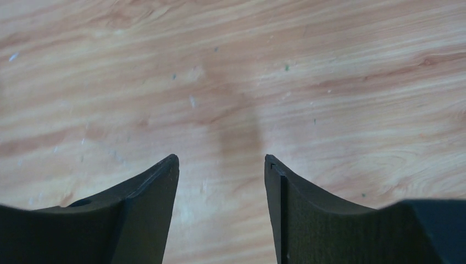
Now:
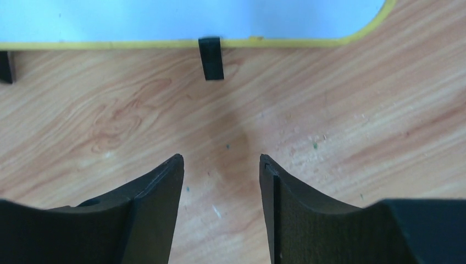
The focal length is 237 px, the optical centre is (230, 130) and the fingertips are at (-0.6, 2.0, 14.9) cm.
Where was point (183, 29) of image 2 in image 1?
out of view
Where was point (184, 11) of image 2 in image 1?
out of view
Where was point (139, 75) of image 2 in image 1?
out of view
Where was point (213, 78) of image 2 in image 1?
out of view
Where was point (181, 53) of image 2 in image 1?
out of view
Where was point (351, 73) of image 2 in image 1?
[332, 15]
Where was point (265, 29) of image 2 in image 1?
out of view
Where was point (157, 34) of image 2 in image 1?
out of view
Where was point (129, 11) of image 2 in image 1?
out of view
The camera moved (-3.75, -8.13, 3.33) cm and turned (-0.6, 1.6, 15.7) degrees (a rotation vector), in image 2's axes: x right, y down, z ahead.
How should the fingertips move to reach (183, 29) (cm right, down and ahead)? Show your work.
Match in image 1: out of view, so can't triangulate
Depth by eye ≈ 14.0 cm
Right of the camera = (x − centre x) × depth / focal length = (183 − 230) × 14.0 / 237 = -2.8 cm
Down from the camera = (y − centre y) × depth / focal length = (29 − 130) × 14.0 / 237 = -6.0 cm
From the fingertips = (right, down, depth) − fingertips = (-2.8, -6.0, 14.0) − (-0.6, 2.0, 14.9) = (-2.2, -8.0, -0.9) cm
Between the fingers? no
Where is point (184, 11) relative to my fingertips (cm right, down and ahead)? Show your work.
Match in image 1: out of view, so can't triangulate
Depth by eye ≈ 13.1 cm
Right of the camera = (x − centre x) × depth / focal length = (184 − 230) × 13.1 / 237 = -2.5 cm
Down from the camera = (y − centre y) × depth / focal length = (11 − 130) × 13.1 / 237 = -6.6 cm
From the fingertips = (right, down, depth) − fingertips = (-2.5, -6.6, 13.1) − (-0.6, 2.0, 14.9) = (-1.9, -8.6, -1.8) cm
Between the fingers? no
